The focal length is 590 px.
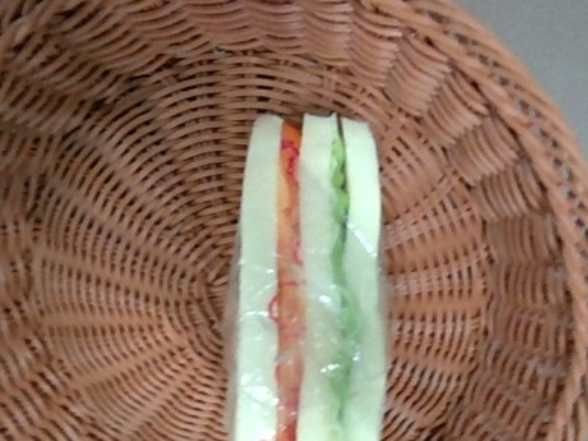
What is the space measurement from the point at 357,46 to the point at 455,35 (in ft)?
0.133

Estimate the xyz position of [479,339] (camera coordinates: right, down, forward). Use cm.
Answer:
(8.6, 5.5, 26.5)

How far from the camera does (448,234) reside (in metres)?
0.253

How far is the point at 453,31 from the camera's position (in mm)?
201

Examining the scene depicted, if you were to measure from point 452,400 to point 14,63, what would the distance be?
23.5 cm

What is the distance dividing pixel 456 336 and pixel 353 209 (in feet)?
0.311

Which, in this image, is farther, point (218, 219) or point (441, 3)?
point (218, 219)

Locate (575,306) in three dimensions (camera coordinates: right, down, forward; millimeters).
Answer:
(104, 32, 210)

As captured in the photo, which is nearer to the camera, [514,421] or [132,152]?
[514,421]

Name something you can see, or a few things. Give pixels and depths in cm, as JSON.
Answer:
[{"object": "sandwich", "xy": [307, 336], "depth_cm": 18.0}]

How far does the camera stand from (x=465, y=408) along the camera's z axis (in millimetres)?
268

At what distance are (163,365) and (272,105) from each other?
0.135 metres

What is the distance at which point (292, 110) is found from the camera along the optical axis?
0.252 m

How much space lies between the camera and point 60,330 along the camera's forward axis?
0.293 m

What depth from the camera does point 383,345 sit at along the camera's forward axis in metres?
0.187

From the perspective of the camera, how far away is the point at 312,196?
0.207 meters

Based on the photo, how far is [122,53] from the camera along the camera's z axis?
9.70 inches

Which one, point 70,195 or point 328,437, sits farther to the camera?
point 70,195
